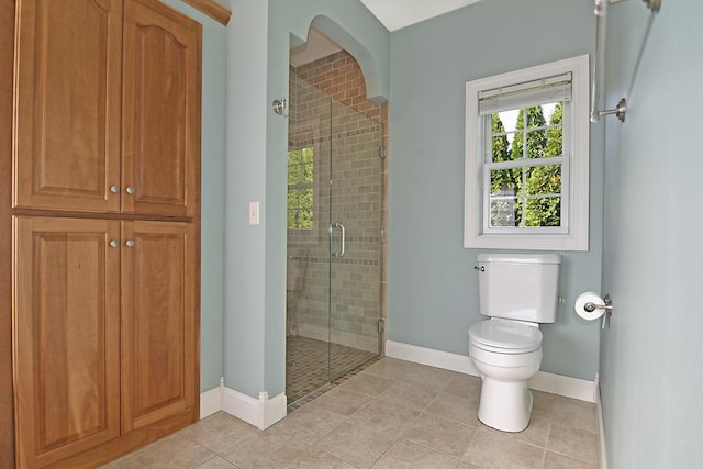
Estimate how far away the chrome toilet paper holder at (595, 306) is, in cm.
131.4
